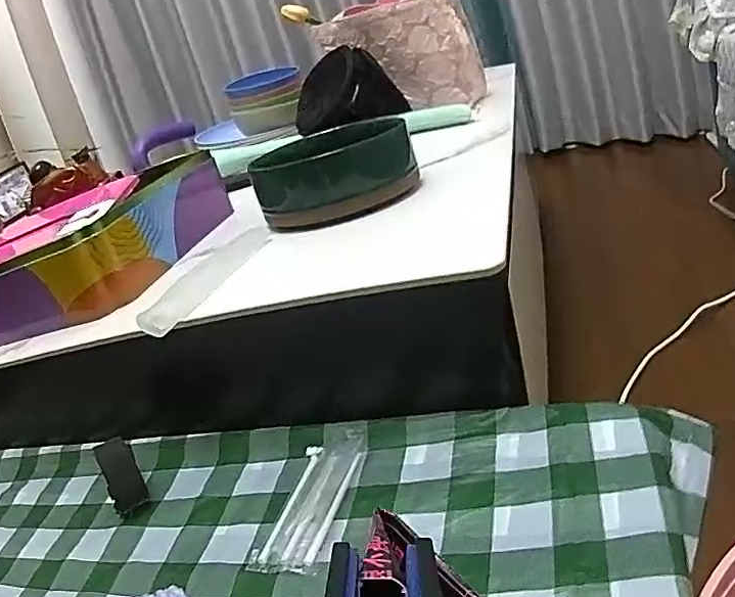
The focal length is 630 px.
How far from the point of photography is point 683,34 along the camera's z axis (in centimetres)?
150.1

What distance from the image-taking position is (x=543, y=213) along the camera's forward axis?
163.2 centimetres

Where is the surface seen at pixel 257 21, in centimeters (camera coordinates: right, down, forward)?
(-40.0, -103.1, 213.7)

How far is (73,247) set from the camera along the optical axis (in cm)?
46.0

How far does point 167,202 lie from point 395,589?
505 millimetres

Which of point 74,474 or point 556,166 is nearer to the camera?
point 74,474

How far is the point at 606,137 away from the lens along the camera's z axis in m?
2.094

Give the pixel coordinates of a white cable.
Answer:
[697, 313]

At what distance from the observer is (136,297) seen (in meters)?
0.498

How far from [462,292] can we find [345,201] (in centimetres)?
17.6

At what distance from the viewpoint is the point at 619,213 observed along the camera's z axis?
1.504 m

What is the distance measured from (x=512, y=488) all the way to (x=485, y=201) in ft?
0.728

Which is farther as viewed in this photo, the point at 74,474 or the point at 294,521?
the point at 74,474

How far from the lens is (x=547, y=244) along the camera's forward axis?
56.39 inches

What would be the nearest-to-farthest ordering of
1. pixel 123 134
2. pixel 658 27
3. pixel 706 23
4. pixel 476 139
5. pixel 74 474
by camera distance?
pixel 74 474 < pixel 476 139 < pixel 706 23 < pixel 658 27 < pixel 123 134

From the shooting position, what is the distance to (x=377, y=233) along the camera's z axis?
18.09 inches

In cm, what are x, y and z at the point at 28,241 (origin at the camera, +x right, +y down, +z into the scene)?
(-32.4, -6.6, 54.3)

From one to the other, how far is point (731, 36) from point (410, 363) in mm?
1416
